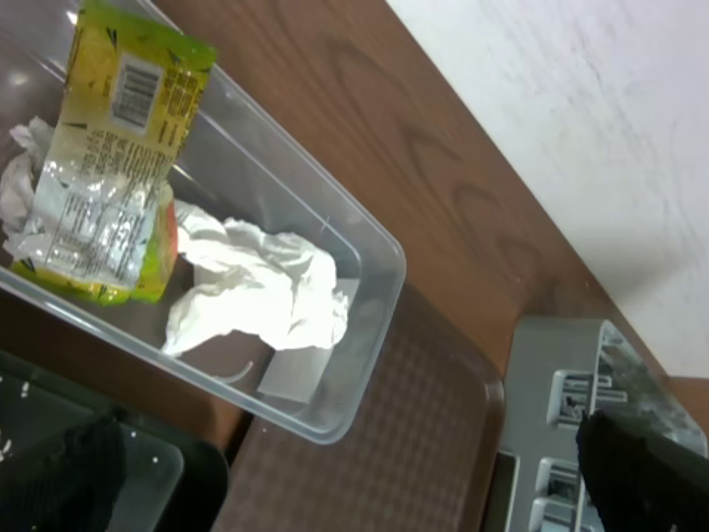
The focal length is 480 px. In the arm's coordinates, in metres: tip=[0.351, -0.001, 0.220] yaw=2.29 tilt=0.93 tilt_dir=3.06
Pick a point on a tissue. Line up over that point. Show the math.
Tissue: pixel (265, 294)
Where the gripper would land: (53, 365)
Offset right in the image ≈ 0.093 m
Offset up in the image ≈ 0.042 m
Image right, in the arm's axes = (cos(yaw), sin(yaw)) = (cos(2.29), sin(2.29)) = (-0.659, 0.752)
Image up, in the arm's axes = (-sin(yaw), cos(yaw)) = (-0.752, -0.659)
Move = offset right · image right + offset up · image up = 0.093 · (-0.659, 0.752) + 0.042 · (-0.752, -0.659) = (-0.093, 0.042) m
Target = tip + move = (0.351, -0.001) + (-0.093, 0.042) = (0.258, 0.041) m
Distance to move = √((-0.093)² + 0.042²) = 0.102 m
Already lined up (within 0.02 m)? 0.102 ≥ 0.02, so no
